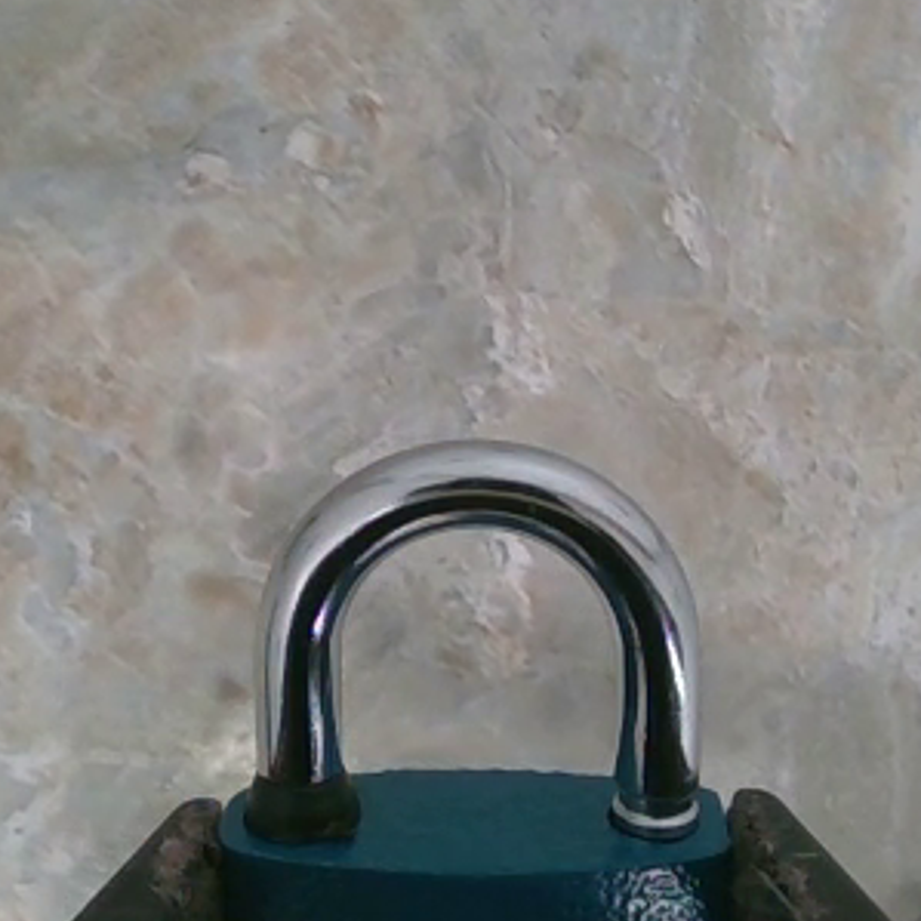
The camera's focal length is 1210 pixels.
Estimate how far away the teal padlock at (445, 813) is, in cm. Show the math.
True span ≈ 3.6 cm
Opposite edges: (226, 813), (722, 813)
Apparent span = 722 − 226 = 496 px
Depth = focal length × true span / apparent span = 1210 × 3.6 / 496 = 8.8 cm
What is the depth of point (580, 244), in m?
0.215
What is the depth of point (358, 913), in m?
0.081
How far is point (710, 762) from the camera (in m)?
0.240
